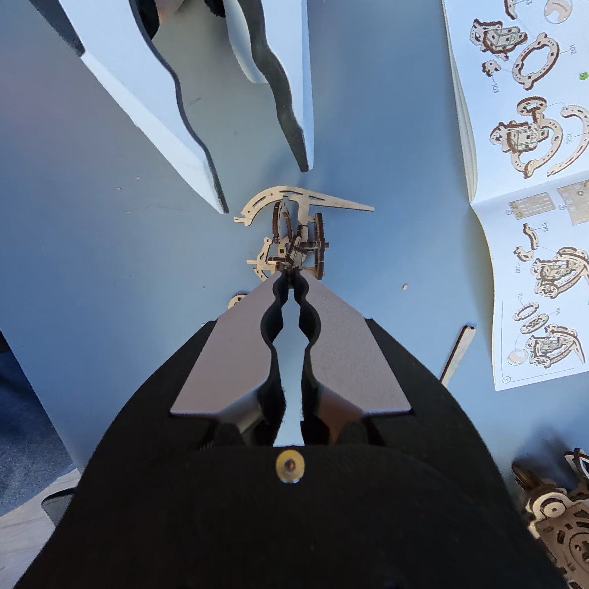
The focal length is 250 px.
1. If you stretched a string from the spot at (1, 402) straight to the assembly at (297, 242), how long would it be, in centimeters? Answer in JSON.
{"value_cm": 28.2}
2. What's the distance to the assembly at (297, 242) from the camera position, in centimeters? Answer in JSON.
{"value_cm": 14.8}
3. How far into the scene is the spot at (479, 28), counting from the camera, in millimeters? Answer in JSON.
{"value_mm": 146}
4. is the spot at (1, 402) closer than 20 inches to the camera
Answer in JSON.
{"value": true}
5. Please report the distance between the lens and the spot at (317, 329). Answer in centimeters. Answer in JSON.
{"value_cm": 9.2}
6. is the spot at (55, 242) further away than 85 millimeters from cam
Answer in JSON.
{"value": true}
